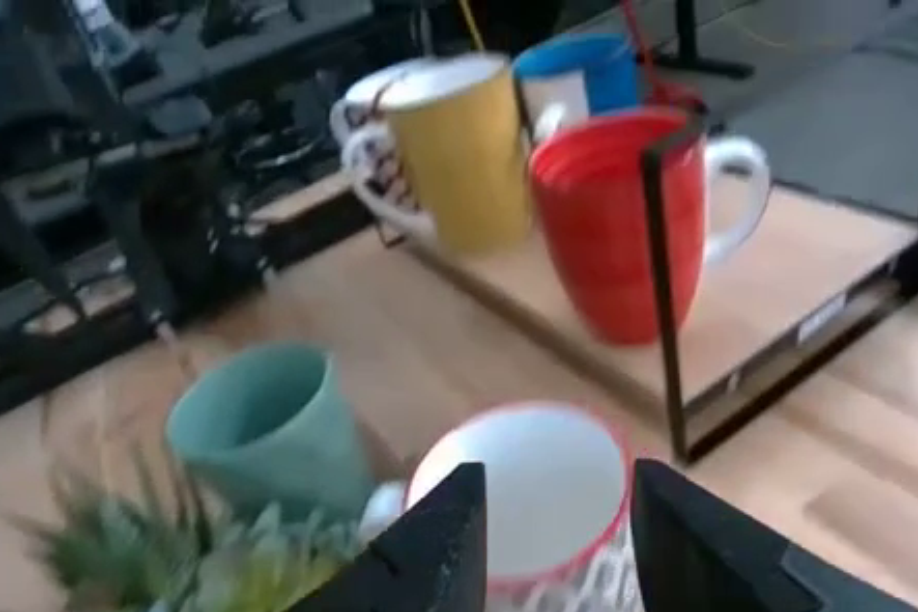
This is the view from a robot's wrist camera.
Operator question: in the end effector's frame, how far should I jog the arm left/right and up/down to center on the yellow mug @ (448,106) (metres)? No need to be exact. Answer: Left: 0.04m; up: 0.07m.
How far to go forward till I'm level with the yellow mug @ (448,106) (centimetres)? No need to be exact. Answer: Approximately 36cm.
